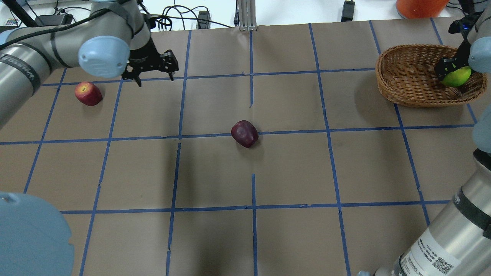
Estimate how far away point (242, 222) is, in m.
0.77
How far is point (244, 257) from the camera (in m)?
0.72
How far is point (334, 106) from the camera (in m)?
0.91
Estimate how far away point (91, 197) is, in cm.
82.4
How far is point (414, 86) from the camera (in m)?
0.90
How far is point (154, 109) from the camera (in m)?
0.94
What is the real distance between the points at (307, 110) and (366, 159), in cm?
24.2
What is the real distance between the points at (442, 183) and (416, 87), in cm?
32.5
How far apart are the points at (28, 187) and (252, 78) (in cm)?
81.7
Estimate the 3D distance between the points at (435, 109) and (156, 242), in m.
0.96
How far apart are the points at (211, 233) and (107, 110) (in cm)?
56.9
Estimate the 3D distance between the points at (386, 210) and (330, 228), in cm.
17.3
